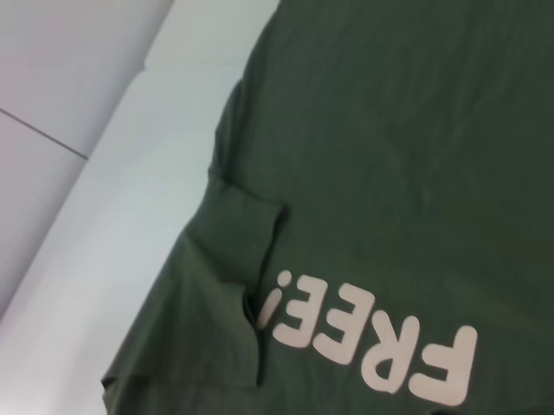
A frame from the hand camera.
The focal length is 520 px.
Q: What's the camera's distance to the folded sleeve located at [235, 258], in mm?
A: roughly 463 millimeters
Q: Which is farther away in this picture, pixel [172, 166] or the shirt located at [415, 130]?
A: pixel [172, 166]
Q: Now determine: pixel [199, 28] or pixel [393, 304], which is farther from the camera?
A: pixel [199, 28]
